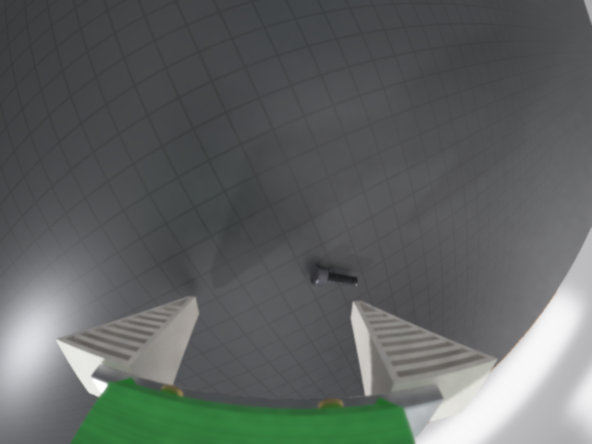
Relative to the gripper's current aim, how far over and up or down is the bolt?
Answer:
Right 2.1 centimetres, up 0.8 centimetres.
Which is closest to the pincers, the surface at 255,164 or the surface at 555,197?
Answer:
The surface at 255,164.
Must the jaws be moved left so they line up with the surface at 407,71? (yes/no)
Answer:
No.
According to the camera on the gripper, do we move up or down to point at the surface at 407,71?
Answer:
Up.
